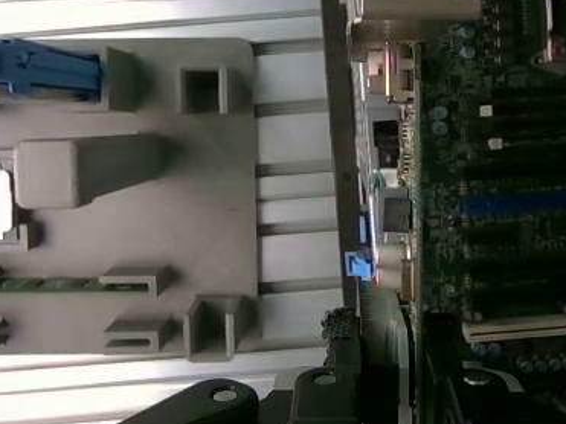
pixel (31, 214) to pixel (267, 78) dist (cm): 17.9
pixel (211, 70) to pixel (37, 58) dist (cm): 9.9
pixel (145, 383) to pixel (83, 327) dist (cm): 5.7
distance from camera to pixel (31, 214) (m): 0.416
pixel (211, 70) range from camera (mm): 355
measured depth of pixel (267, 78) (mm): 392
